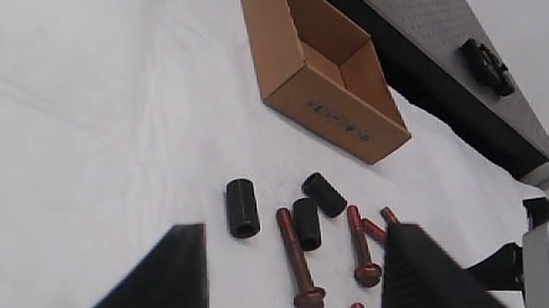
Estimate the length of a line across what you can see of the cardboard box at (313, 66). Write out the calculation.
Real span ≈ 18.7 cm
Edges: (244, 12), (407, 139)
Span in the image = √((407 − 244)² + (139 − 12)²) = 207 px
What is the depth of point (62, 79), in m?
0.332
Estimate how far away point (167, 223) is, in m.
0.325
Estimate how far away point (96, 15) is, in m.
0.387
